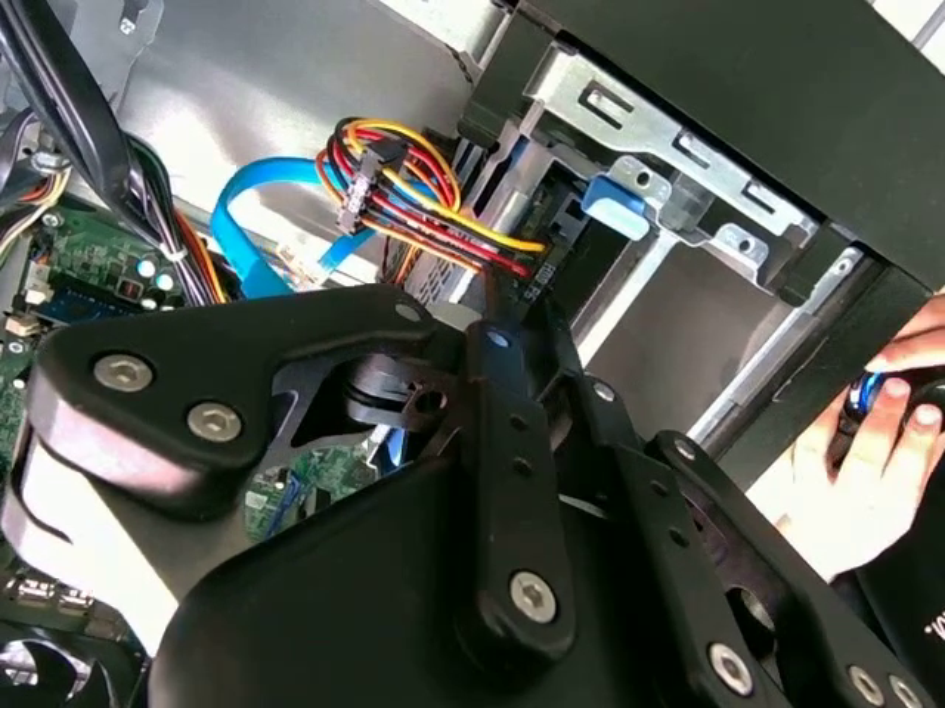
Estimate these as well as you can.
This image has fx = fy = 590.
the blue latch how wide ~1.0cm
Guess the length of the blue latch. ~1.8cm
